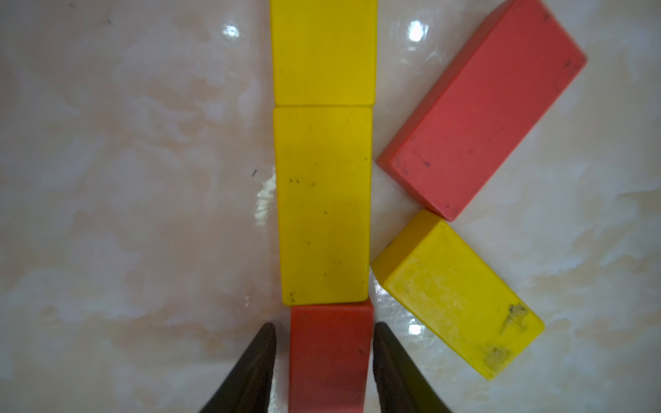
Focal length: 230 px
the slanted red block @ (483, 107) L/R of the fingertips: Right
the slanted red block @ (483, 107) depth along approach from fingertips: 1.4 cm
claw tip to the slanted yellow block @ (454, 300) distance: 5.1 cm
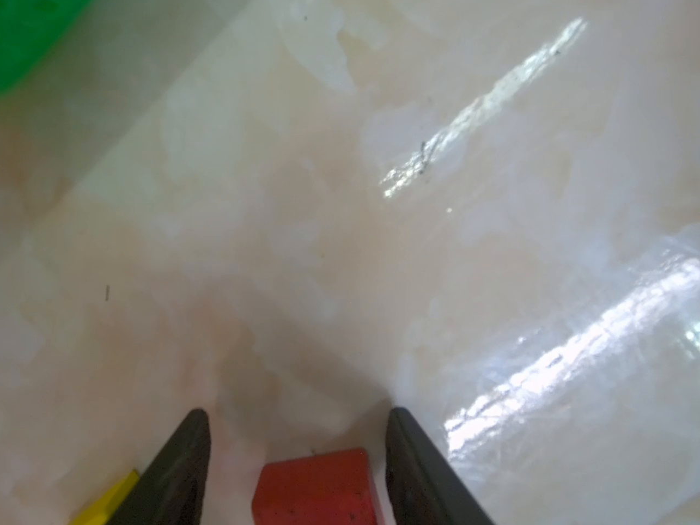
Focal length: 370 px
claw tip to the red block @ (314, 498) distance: 1.5 cm
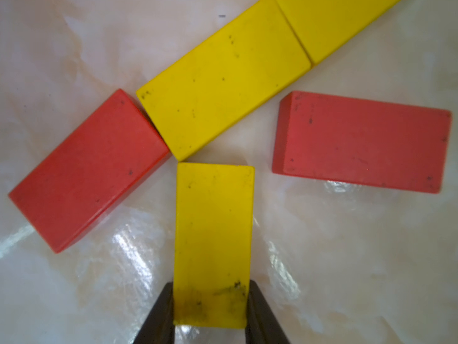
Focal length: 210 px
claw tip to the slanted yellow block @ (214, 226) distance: 3.4 cm
